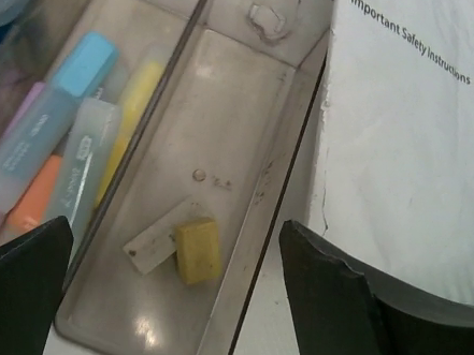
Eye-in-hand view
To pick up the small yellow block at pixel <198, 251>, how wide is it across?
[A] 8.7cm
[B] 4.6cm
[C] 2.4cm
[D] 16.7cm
[C]
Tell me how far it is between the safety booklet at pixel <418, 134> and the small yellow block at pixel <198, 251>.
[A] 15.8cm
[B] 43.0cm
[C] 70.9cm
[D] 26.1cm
[A]
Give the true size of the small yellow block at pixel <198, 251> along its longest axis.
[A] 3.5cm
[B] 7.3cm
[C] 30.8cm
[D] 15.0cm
[A]
